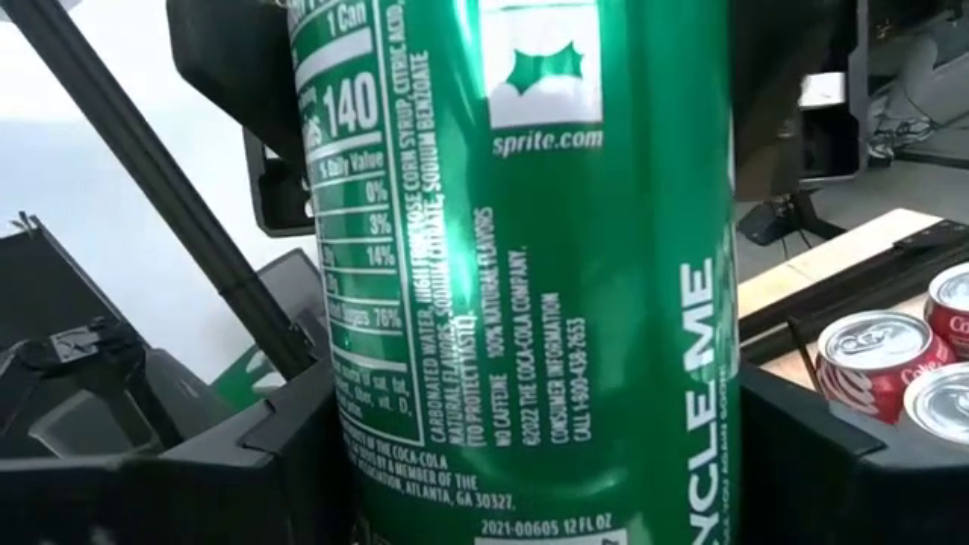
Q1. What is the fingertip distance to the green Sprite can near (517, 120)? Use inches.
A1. 2.6

